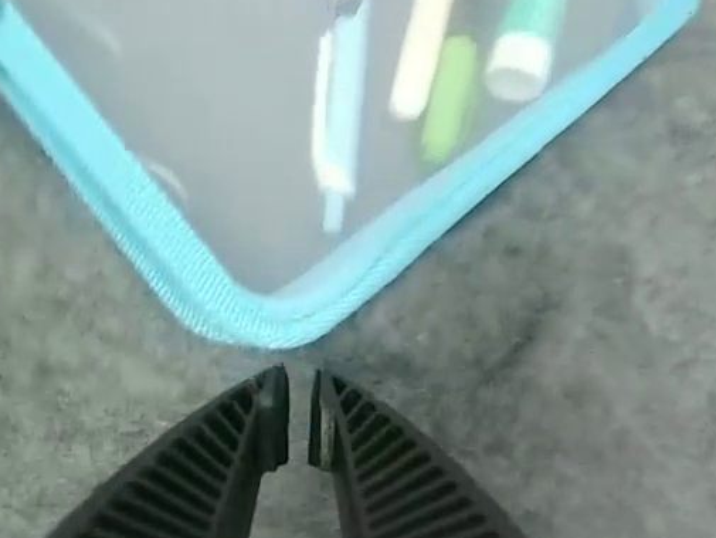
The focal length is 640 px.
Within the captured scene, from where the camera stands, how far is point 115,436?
6.23 inches

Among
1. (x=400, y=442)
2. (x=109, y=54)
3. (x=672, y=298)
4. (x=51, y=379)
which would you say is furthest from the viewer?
(x=672, y=298)

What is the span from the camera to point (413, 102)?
0.20m

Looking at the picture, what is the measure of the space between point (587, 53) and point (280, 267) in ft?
0.45

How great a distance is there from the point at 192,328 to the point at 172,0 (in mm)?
95

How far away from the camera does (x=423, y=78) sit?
0.21 meters

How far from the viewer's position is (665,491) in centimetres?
20.6

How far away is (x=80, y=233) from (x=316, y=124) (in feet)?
0.24

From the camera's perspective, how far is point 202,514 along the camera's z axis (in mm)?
92

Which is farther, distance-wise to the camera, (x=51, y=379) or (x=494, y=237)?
(x=494, y=237)

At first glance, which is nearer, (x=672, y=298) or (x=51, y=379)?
(x=51, y=379)

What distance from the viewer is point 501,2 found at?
0.733 feet

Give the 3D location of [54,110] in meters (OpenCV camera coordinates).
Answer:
(-0.071, -0.037, 0.149)

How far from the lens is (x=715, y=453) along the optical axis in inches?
8.44

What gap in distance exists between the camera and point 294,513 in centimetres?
16.8

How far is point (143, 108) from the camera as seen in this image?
0.581 feet

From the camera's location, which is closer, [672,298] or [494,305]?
[494,305]

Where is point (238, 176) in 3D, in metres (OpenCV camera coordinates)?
(-0.034, -0.026, 0.182)

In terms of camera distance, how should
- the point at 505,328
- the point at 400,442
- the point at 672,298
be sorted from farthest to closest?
the point at 672,298 > the point at 505,328 > the point at 400,442

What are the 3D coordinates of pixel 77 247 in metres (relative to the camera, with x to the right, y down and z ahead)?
(-0.073, -0.005, 0.164)

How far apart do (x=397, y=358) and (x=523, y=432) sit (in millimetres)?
46

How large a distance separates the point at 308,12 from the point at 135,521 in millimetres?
160

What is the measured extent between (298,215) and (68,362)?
0.238ft
